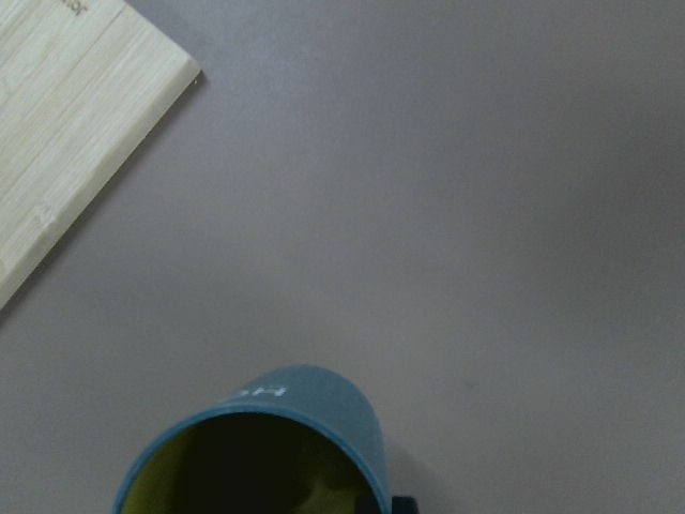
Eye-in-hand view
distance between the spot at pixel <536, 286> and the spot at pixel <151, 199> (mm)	256
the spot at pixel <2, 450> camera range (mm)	334
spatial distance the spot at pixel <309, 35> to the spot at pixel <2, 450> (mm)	349
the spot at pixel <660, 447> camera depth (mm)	281
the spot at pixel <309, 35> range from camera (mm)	332
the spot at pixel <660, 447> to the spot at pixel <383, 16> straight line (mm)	312
